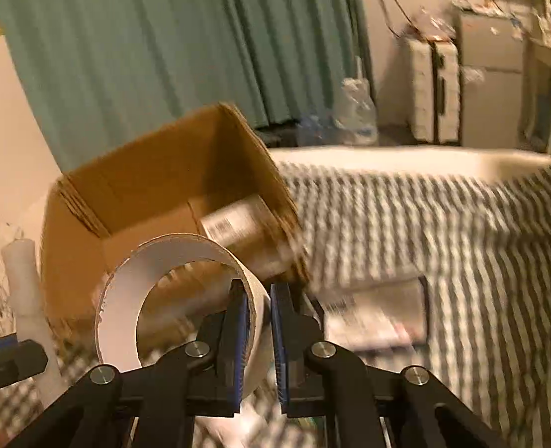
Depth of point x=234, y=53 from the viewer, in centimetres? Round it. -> 191 cm.
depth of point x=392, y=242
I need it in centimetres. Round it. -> 37 cm.
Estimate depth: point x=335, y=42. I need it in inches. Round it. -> 68 in.
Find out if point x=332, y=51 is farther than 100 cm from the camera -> Yep.
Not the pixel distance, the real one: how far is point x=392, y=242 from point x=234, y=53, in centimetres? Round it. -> 201 cm.
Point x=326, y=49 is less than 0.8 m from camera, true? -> Nope.
